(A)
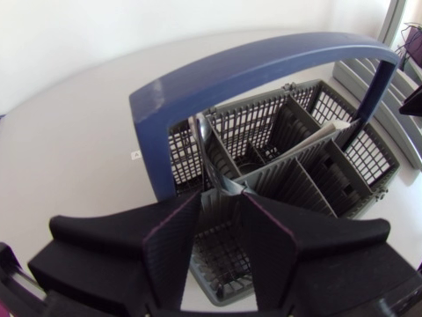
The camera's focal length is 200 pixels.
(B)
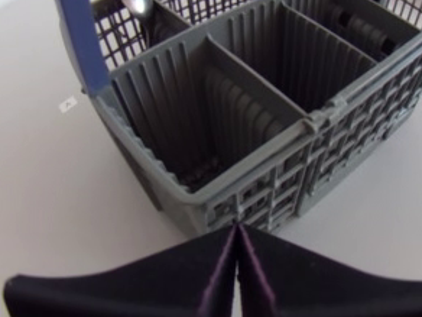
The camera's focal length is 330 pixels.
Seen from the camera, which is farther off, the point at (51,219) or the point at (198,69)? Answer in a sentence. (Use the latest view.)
Comparing the point at (51,219) with the point at (198,69), the object at greater depth is the point at (51,219).
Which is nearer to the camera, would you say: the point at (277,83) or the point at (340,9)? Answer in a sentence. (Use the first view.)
Looking at the point at (277,83) and the point at (340,9), the camera sits closer to the point at (277,83).
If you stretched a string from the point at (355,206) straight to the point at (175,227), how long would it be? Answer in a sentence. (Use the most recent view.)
The point at (355,206) and the point at (175,227) sit about 126 millimetres from each other.
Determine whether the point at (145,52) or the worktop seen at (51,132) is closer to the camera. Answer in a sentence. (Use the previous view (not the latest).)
In the comparison between the point at (145,52) and the worktop seen at (51,132), the closer to the camera is the worktop seen at (51,132).
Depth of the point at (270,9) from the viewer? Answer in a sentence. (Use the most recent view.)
The camera is separated from the point at (270,9) by 164 millimetres.
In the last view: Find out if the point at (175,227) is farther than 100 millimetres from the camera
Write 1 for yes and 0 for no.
1
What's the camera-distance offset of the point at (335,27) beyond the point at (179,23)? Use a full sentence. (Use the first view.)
The depth of the point at (335,27) minus the depth of the point at (179,23) comes out to 163 millimetres.
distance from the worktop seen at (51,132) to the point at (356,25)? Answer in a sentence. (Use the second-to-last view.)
In the real scene, the worktop seen at (51,132) and the point at (356,25) are separated by 1318 millimetres, point to point.
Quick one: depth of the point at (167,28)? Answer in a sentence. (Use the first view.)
The point at (167,28) has a depth from the camera of 485 millimetres.
